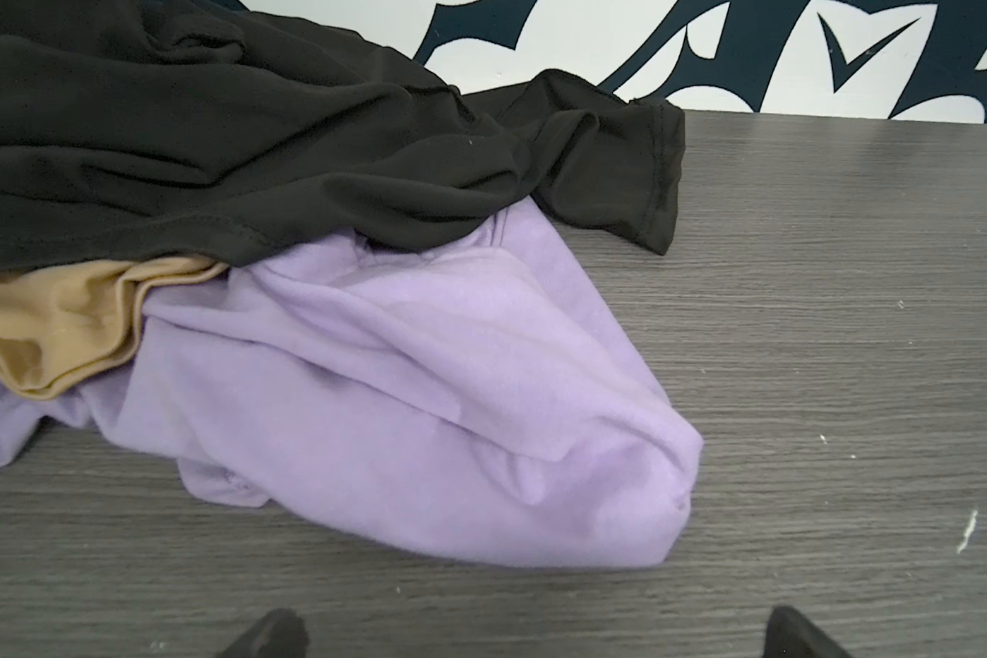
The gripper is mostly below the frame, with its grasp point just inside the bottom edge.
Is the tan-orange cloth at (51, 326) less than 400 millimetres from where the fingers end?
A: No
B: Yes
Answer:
B
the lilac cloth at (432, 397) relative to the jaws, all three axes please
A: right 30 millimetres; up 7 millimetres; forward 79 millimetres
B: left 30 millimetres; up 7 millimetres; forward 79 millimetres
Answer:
B
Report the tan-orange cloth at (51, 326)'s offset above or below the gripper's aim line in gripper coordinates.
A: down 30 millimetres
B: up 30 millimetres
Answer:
B
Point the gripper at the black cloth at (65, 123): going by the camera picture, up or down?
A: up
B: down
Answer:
A
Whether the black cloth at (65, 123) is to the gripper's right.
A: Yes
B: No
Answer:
B
